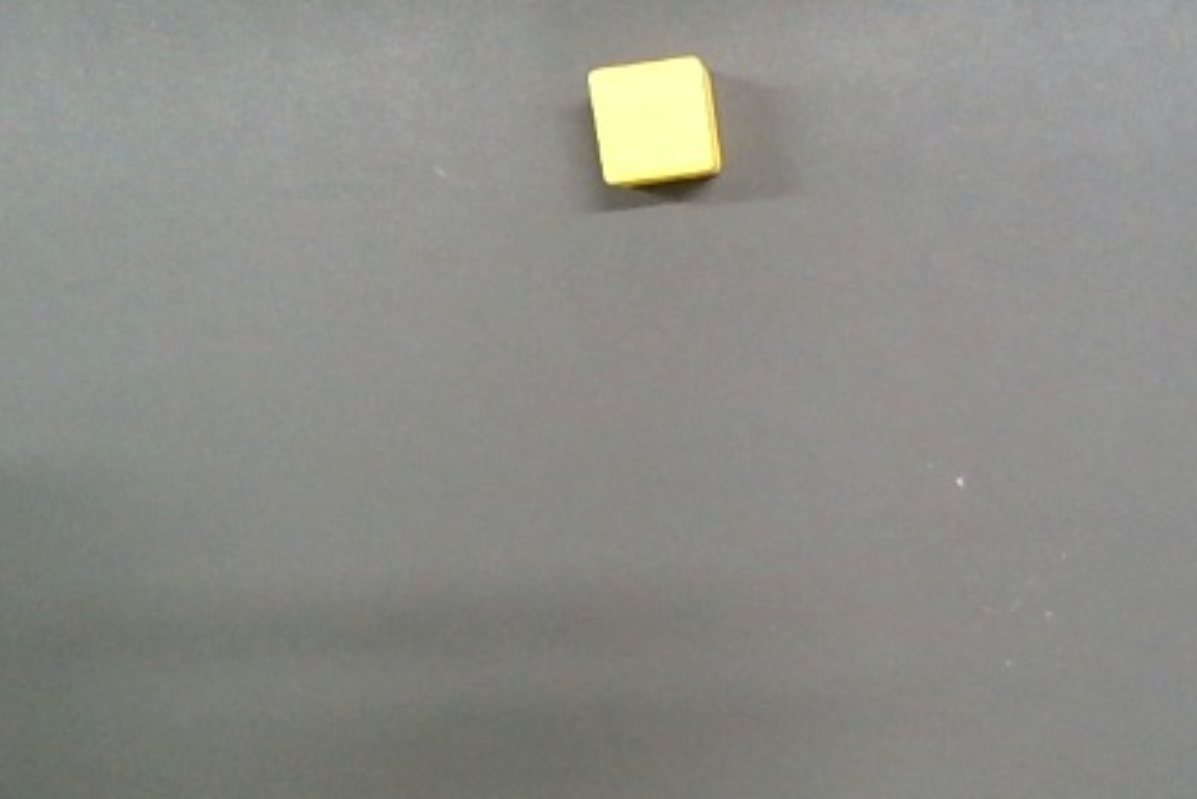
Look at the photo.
<question>What's the yellow block's width? Answer in a sentence.</question>
<answer>I'd put it at 5.2 centimeters.</answer>
